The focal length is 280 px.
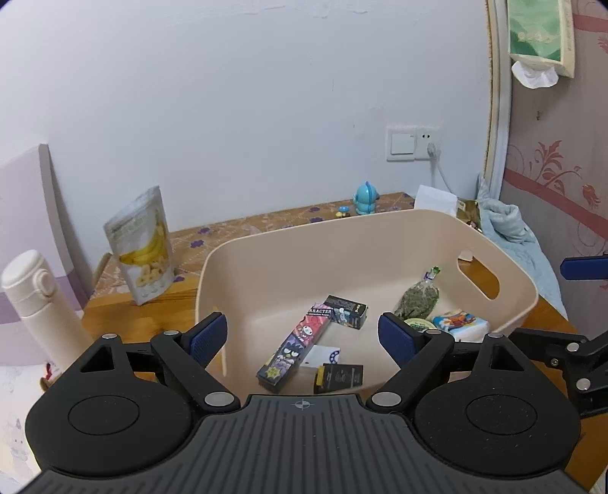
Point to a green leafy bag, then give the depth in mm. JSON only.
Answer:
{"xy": [418, 300], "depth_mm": 331}

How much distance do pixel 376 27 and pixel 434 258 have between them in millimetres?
531

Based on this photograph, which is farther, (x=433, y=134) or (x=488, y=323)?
(x=433, y=134)

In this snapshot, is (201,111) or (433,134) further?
(433,134)

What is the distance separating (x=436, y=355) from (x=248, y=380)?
24.6 centimetres

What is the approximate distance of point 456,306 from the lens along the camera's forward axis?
0.328 metres

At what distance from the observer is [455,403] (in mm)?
54

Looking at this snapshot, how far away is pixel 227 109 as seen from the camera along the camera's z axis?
0.508m

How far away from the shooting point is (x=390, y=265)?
370 mm

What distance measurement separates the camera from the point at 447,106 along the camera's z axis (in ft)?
2.049

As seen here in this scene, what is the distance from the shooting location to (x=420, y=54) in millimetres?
536

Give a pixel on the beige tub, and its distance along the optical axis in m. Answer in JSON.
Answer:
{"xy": [265, 262], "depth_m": 0.326}

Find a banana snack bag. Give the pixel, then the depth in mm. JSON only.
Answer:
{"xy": [142, 247], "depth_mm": 373}

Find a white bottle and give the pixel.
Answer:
[41, 304]

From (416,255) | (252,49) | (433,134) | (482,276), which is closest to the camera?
(416,255)

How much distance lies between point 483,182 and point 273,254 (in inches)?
30.19

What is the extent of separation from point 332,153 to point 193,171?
1.017 ft

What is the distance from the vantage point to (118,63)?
1.258 feet

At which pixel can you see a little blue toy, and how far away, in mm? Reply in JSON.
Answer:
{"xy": [365, 198], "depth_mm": 579}

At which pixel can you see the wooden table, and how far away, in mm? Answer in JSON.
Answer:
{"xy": [113, 304], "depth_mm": 395}

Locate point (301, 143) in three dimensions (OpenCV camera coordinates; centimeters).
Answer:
(-0.5, -23.2, 58.7)

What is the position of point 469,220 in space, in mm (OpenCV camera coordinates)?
(282, -50, 424)

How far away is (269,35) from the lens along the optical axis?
449 mm
